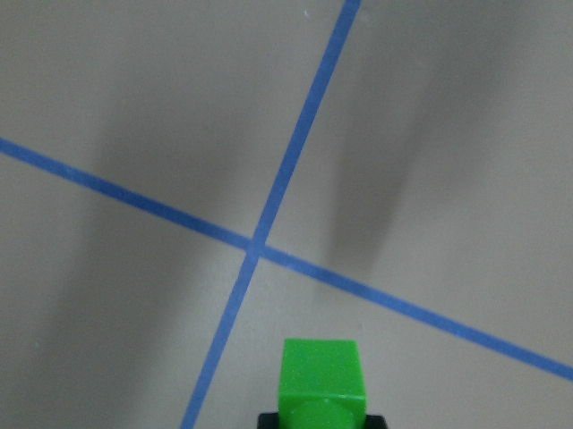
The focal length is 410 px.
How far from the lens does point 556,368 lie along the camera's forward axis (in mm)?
302

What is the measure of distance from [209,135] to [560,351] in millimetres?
296

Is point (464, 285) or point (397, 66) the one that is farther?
point (464, 285)

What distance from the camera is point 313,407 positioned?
0.144 metres

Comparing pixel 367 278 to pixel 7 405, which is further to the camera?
pixel 7 405

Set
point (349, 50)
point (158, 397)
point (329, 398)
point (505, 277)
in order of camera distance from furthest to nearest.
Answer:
1. point (158, 397)
2. point (505, 277)
3. point (349, 50)
4. point (329, 398)

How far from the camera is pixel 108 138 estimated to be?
288 millimetres

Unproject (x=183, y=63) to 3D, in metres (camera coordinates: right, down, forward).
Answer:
(-0.070, -0.100, 0.277)

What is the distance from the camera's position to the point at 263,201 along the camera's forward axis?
11.44 inches

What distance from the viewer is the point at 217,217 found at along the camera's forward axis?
0.294m

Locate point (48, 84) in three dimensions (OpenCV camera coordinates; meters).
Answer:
(-0.164, -0.089, 0.283)

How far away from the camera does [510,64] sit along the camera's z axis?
0.268 m

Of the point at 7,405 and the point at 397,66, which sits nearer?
the point at 397,66

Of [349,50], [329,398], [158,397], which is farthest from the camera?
[158,397]

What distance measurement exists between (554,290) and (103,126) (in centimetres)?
33.7

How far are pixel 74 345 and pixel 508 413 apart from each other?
33.2cm

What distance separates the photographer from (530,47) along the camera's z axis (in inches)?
10.48

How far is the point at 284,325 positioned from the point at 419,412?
123 millimetres

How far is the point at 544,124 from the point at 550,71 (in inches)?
1.35

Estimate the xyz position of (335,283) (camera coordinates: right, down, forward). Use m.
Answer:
(0.034, 0.051, 0.298)

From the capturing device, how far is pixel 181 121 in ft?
0.931

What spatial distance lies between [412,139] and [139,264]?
0.212 meters

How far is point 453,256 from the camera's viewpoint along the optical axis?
291 mm
